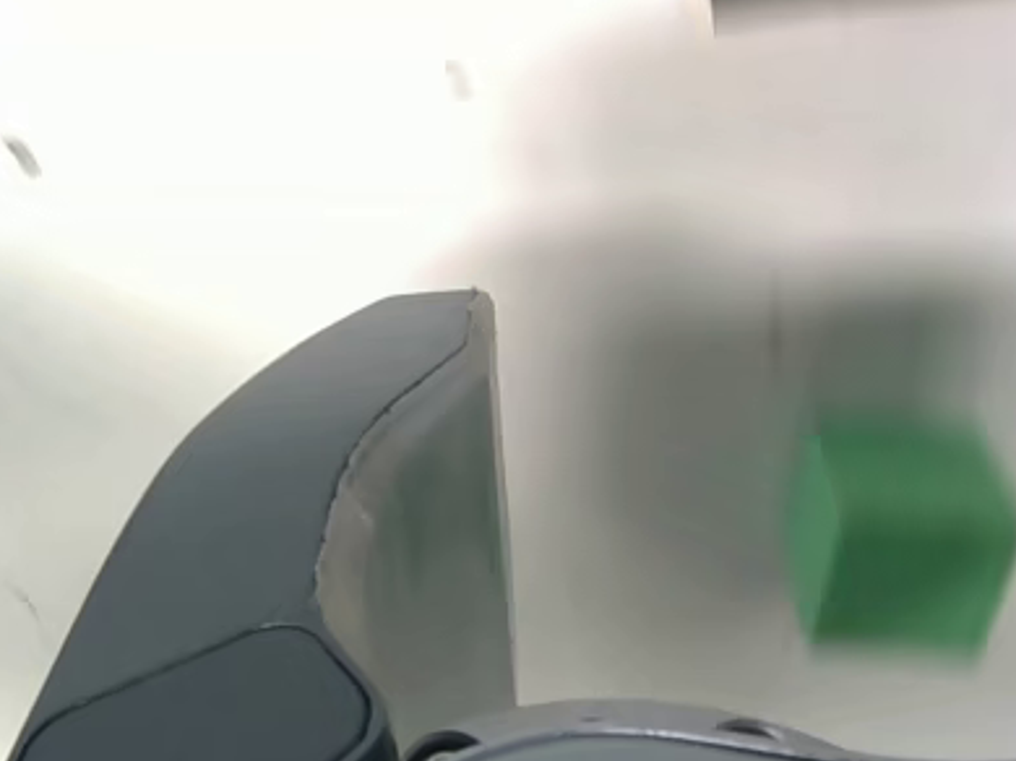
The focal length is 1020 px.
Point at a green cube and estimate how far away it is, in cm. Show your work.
Pixel: (907, 525)
Edge pixels: (896, 640), (912, 422)
Apparent span = sqrt((912 - 896)**2 + (640 - 422)**2) = 219 px
Physical span ~ 5.1 cm
Depth = focal length * physical span / apparent span = 1020 * 5.1 / 219 = 23.8 cm
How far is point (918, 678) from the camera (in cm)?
28.5
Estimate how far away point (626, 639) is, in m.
0.288
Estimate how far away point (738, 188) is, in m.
0.218
